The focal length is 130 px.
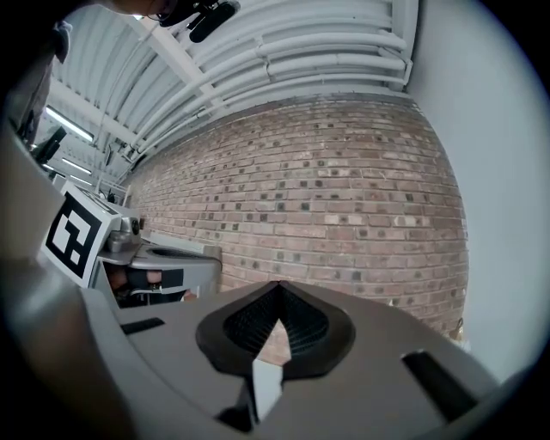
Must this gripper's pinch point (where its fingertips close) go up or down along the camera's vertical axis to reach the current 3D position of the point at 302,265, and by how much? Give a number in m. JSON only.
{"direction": "down", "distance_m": 0.144}

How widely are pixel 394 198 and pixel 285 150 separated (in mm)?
613

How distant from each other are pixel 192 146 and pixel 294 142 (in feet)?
3.490

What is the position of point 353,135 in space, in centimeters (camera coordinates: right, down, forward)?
(42.4, -47.3, 60.0)

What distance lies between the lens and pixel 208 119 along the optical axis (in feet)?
3.507

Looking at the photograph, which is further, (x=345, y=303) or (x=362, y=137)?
(x=362, y=137)

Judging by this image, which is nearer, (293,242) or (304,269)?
(304,269)

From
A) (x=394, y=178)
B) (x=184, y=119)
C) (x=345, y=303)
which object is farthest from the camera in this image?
(x=184, y=119)

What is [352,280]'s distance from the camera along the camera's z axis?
45.8 cm

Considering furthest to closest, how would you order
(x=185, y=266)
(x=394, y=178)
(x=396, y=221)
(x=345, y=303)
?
(x=394, y=178), (x=396, y=221), (x=185, y=266), (x=345, y=303)

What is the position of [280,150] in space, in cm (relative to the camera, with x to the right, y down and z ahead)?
(1.3, -40.1, 71.3)

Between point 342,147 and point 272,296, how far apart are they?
76.0 cm

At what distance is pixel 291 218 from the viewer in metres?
0.597

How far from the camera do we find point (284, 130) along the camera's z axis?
0.750m

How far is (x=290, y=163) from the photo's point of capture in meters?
0.671

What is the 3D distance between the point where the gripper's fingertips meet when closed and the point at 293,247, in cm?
46.9

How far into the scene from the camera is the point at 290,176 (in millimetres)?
652

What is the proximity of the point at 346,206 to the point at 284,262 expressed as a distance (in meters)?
0.372

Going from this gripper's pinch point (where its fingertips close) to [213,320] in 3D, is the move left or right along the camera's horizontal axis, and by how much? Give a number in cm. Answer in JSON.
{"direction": "left", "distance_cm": 2.3}

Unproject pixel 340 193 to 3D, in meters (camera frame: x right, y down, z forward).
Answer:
(0.284, -0.116, 0.555)

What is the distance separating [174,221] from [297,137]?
1092 mm

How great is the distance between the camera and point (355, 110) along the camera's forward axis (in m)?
0.634

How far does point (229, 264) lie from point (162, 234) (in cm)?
79.3

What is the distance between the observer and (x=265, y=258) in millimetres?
591

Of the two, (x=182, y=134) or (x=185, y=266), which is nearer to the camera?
(x=185, y=266)

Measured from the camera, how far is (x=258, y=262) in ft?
1.953

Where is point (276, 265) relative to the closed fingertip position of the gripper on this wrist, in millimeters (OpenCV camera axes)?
(-2, 154, 461)
